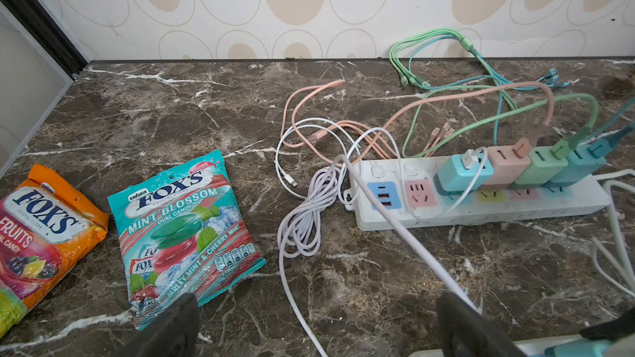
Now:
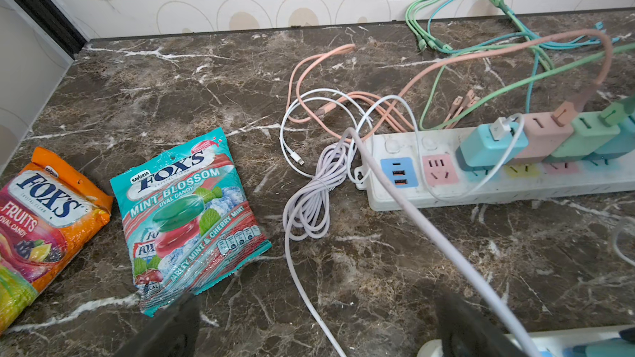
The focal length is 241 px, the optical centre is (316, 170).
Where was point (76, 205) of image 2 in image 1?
[74, 221]
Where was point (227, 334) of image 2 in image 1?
[220, 350]
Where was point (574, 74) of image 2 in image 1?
[534, 112]
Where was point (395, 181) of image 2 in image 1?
[382, 203]
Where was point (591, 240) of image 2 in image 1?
[552, 258]
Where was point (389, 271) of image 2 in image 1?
[375, 288]
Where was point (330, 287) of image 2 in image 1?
[320, 303]
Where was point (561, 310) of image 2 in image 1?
[528, 323]
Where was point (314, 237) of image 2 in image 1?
[306, 255]
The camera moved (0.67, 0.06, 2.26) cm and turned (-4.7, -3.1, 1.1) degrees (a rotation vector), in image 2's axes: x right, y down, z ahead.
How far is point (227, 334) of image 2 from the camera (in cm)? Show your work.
In image 1: (220, 350)
Lens distortion: small, but non-square pixels can throw off triangulation
Depth by eye ≈ 22.0 cm
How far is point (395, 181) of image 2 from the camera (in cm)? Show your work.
In image 1: (382, 203)
Lens distortion: small
Corrected for the turn = (382, 203) rotated by (4.7, 3.1, -1.1) degrees = (396, 182)
Shift in x = 396 - 395 = 1 px, too small to triangulate
Depth by eye ≈ 25.3 cm
